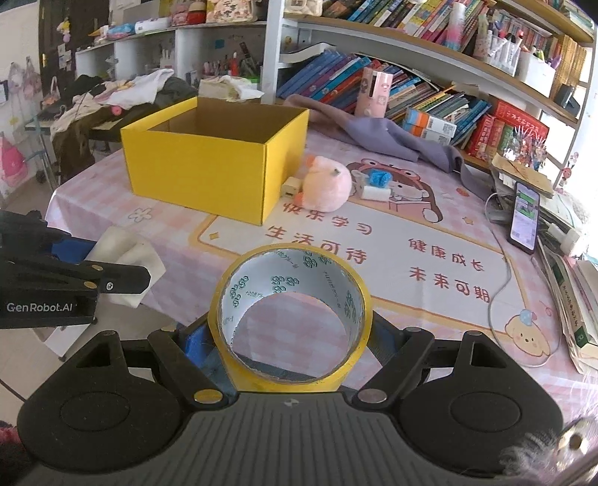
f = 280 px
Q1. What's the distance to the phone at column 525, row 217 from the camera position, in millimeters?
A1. 427 millimeters

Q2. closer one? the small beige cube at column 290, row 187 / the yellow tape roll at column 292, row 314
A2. the yellow tape roll

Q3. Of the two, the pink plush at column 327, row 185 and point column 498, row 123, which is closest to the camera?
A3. the pink plush at column 327, row 185

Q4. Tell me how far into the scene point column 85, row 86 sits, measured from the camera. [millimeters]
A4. 716 millimeters

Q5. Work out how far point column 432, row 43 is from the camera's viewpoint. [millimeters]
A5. 494 millimeters

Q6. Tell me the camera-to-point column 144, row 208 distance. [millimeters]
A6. 381 millimeters

